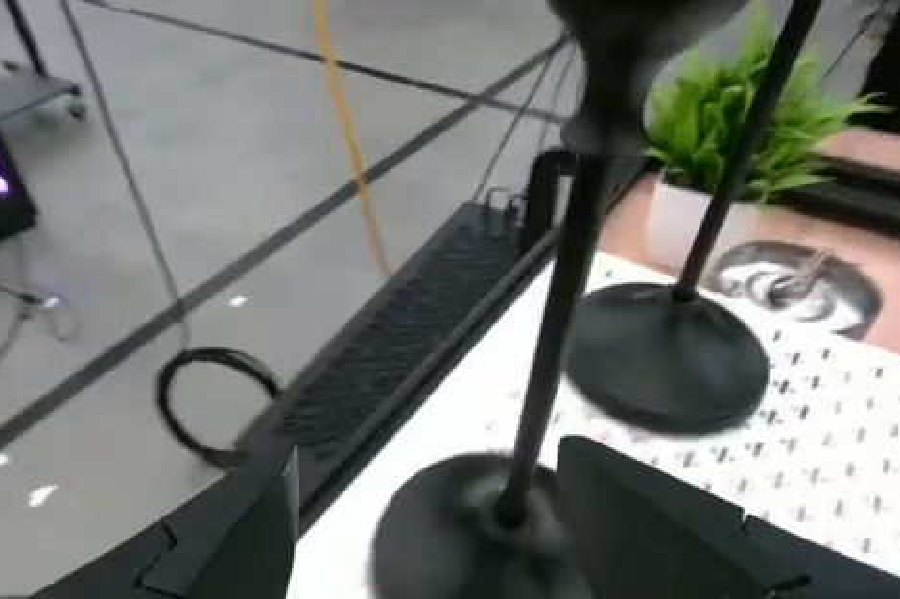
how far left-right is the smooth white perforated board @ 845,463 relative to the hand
Roughly 0.134 meters right.
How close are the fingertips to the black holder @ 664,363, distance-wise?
The black holder @ 664,363 is 0.125 meters away.
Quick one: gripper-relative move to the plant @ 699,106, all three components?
Move the gripper 0.201 meters right, 0.069 meters up and 0.326 meters forward.
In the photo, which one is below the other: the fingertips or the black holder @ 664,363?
The fingertips appear below the black holder @ 664,363 in the photo.
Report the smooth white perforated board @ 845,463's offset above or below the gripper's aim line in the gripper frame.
0.039 meters down in the wrist view.
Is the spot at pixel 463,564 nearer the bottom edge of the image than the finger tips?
Yes.
